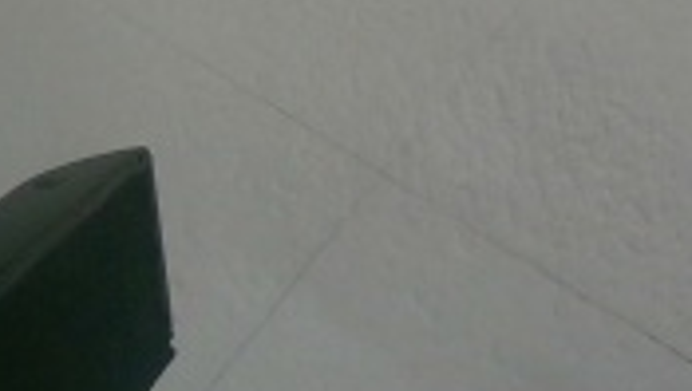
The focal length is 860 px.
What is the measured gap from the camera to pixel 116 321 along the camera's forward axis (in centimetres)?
8.9

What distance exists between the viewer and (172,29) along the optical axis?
23.9cm

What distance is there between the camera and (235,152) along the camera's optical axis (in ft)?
0.710

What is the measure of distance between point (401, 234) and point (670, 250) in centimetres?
5.9

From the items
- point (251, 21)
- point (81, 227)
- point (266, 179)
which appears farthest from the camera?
point (251, 21)

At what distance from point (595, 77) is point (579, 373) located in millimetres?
72

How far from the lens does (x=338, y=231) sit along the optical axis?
200 millimetres

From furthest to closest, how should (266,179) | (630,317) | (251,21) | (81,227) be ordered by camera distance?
(251,21)
(266,179)
(630,317)
(81,227)

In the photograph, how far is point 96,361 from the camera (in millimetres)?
87

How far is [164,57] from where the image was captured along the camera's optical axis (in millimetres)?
235

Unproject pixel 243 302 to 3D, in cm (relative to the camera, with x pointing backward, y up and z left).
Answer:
(-19.8, -2.3, 2.2)

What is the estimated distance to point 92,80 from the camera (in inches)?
9.36

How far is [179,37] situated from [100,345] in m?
0.162

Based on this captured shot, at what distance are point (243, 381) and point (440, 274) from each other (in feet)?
0.154

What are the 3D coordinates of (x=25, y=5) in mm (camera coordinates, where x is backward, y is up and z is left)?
(-256, 54, 88)

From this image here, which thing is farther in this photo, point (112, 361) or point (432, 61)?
point (432, 61)

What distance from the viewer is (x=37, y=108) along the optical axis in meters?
0.238

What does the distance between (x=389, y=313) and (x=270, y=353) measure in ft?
0.087

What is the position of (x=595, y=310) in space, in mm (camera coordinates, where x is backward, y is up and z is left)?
(-175, -24, -52)

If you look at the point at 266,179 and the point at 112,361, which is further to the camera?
the point at 266,179

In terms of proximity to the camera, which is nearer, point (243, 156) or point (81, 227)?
point (81, 227)

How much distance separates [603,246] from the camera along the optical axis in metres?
0.181

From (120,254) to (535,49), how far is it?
0.142m
